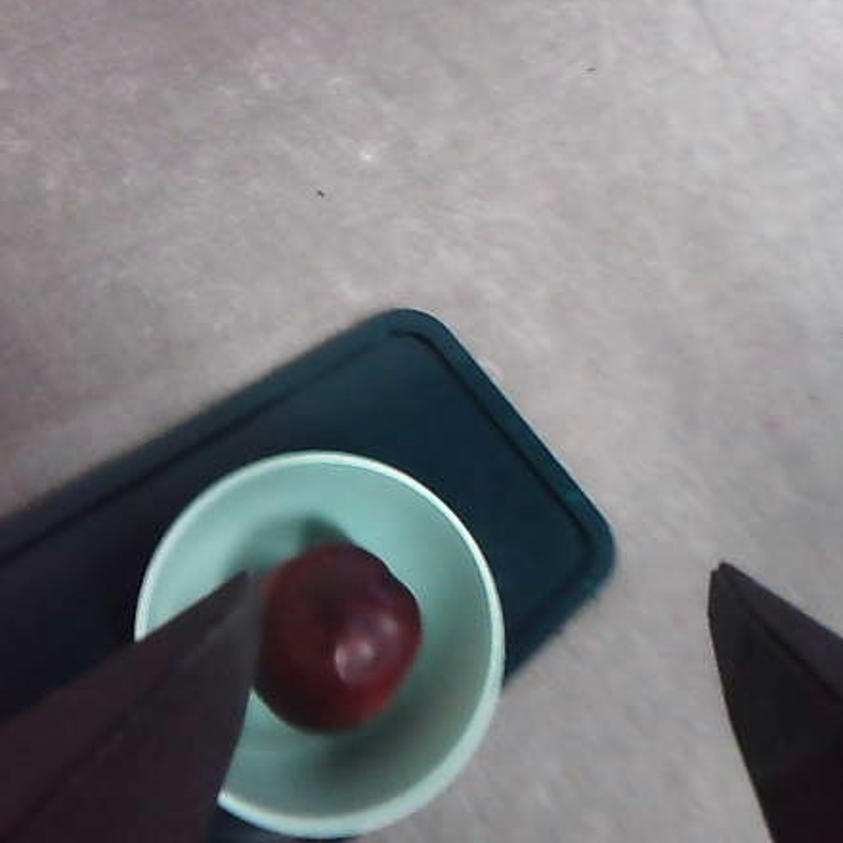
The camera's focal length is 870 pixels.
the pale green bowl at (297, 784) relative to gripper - 6.4 centimeters to the left, 15.4 centimeters down and 11.9 centimeters forward
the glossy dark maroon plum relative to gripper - 5.0 centimeters to the left, 10.5 centimeters down and 14.0 centimeters forward
